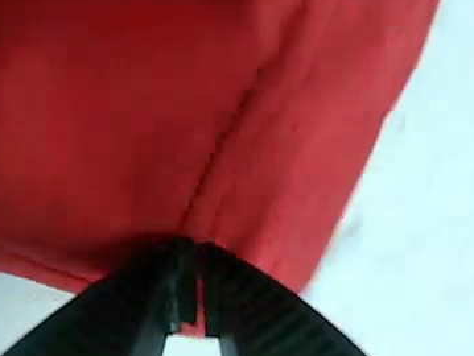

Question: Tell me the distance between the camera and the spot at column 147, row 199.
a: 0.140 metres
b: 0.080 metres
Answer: a

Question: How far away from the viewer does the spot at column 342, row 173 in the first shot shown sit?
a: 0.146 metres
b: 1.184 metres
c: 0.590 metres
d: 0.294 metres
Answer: a

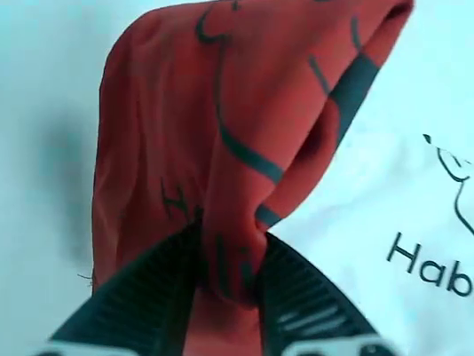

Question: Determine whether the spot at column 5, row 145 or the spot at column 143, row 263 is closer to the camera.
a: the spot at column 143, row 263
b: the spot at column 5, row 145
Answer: a

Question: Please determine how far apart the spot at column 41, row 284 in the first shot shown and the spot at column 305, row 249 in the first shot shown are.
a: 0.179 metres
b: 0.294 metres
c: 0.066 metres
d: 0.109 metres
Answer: c

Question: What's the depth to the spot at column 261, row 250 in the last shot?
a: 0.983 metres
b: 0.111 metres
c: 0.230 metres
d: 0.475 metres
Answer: b

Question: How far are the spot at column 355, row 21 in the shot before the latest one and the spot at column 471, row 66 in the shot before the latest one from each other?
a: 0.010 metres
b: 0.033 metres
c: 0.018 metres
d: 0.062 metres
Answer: b

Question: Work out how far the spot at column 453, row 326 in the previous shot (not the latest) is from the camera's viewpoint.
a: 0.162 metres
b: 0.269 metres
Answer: a

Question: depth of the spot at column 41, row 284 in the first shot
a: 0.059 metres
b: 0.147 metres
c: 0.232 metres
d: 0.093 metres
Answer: b

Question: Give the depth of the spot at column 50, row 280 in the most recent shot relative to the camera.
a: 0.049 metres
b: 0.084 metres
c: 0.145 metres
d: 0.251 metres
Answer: d

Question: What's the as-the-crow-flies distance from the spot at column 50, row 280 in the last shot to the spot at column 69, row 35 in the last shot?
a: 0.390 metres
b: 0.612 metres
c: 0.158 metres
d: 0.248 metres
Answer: c

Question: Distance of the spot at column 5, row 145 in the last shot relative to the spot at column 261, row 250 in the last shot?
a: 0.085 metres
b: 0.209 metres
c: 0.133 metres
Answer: b

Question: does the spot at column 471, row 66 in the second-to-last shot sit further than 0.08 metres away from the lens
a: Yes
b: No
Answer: a

